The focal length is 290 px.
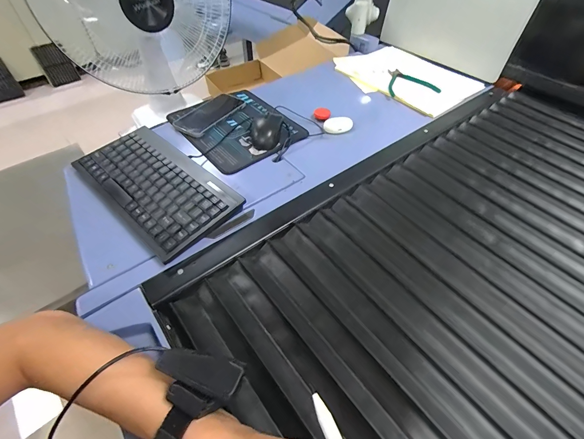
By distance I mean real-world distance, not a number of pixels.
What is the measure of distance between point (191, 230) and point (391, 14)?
0.887 metres

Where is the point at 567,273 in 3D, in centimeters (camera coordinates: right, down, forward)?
(39.4, 7.7, 41.7)

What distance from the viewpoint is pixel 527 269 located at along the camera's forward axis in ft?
1.395

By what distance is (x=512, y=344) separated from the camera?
1.188 ft

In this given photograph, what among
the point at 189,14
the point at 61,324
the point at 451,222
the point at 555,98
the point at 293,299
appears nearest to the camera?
the point at 61,324

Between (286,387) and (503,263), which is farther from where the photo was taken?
(503,263)

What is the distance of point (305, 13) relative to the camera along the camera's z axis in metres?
1.344

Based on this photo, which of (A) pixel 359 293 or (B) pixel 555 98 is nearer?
(A) pixel 359 293

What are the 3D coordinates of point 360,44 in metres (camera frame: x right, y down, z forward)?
(0.204, -0.523, 0.871)

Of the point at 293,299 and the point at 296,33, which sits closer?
the point at 293,299

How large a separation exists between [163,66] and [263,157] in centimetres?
74.1

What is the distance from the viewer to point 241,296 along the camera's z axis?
38.5cm

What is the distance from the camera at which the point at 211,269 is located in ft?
1.302

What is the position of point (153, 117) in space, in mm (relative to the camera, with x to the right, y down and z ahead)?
(-492, -361, 1032)

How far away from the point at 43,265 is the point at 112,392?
1.063 metres

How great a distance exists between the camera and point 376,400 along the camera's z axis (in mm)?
319

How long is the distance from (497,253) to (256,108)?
55.0 centimetres

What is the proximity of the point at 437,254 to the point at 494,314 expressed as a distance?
105 mm

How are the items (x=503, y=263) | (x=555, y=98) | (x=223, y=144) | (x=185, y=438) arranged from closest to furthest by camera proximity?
1. (x=185, y=438)
2. (x=503, y=263)
3. (x=223, y=144)
4. (x=555, y=98)

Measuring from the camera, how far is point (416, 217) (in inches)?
19.09

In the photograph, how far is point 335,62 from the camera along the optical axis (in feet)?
2.646

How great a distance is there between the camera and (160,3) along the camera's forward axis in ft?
2.428

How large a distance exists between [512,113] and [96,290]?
89.1 centimetres
